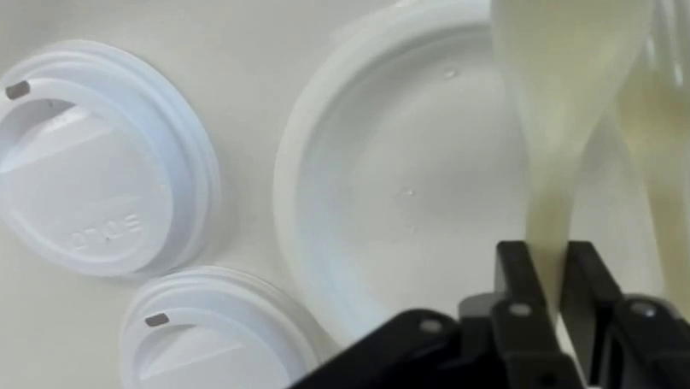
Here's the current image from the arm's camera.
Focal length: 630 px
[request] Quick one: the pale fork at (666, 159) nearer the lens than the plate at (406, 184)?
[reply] Yes.
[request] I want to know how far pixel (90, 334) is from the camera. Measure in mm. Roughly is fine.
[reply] ~280 mm.
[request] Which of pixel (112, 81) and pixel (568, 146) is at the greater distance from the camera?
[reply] Pixel (112, 81).
